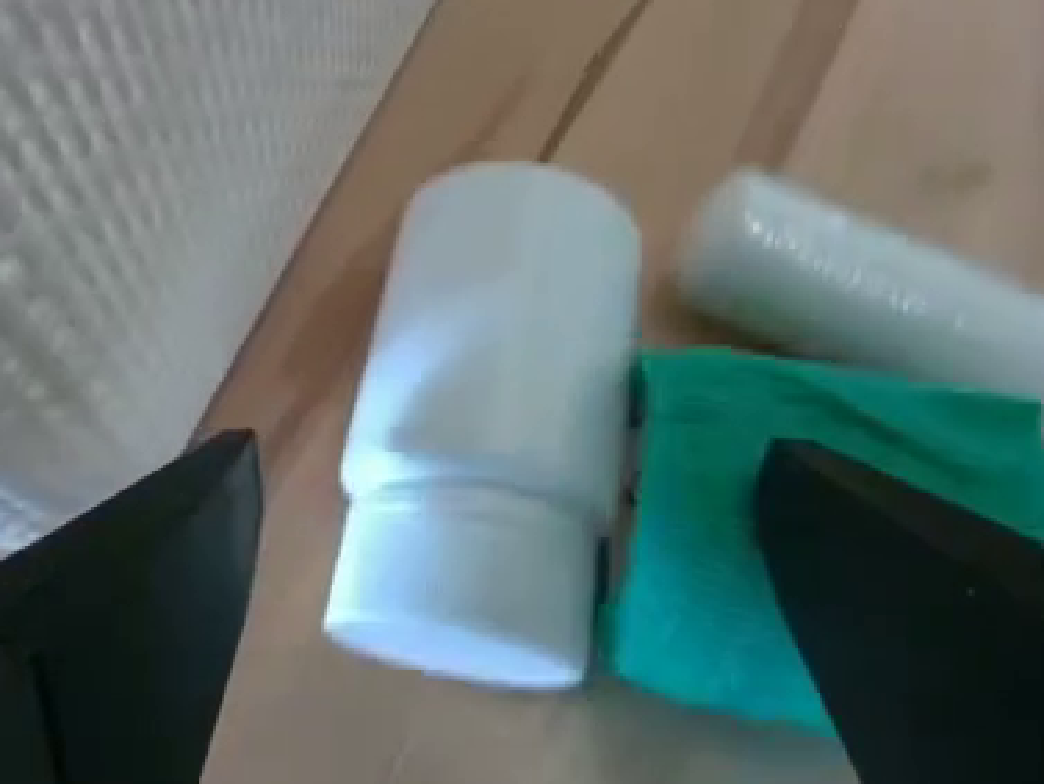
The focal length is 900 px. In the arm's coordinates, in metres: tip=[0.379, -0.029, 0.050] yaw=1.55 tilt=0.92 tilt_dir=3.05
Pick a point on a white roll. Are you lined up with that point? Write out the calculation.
White roll: pixel (798, 272)
Going straight down, the gripper lands at: (489, 527)
Gap right in the picture ~ 0.057 m
Gap up in the picture ~ 0.047 m
Picture right, in the arm's axes = (cos(yaw), sin(yaw)) = (cos(1.55), sin(1.55)) = (0.021, 1.000)
Picture up, in the arm's axes = (-sin(yaw), cos(yaw)) = (-1.000, 0.021)
Move = gap right * picture right + gap up * picture up = 0.057 * (0.021, 1.000) + 0.047 * (-1.000, 0.021) = (-0.046, 0.058) m
Goal = tip + move = (0.379, -0.029) + (-0.046, 0.058) = (0.333, 0.029) m
Length of the move = sqrt((-0.046)**2 + 0.058**2) = 0.074 m
Lined up (within 0.02 m)? 0.074 >= 0.02, so no
